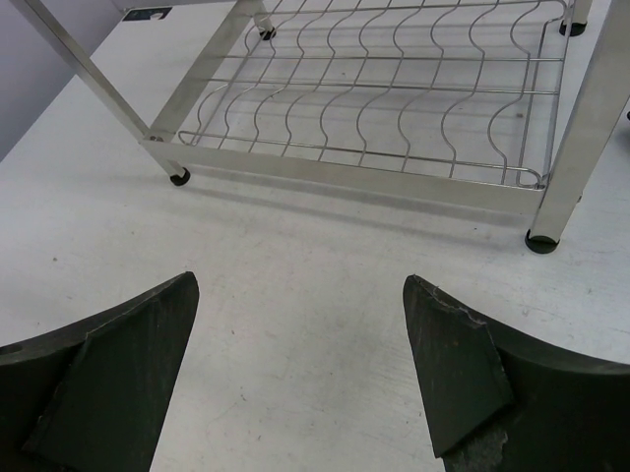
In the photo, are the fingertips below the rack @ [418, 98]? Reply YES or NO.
YES.

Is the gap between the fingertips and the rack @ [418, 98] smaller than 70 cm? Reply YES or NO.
YES.

